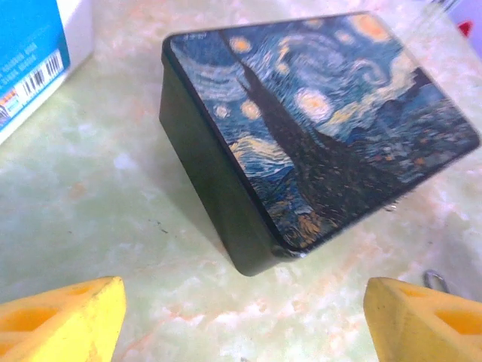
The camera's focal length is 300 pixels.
Query: how should u move the fingers to reach the painted box near (302,124) (side, height, depth)
In centimeters, please. Use a full sentence.
Result: The displacement from the fingertips to the painted box near (302,124) in the end-effector frame is 4.0 cm right, 0.4 cm up and 13.6 cm forward.
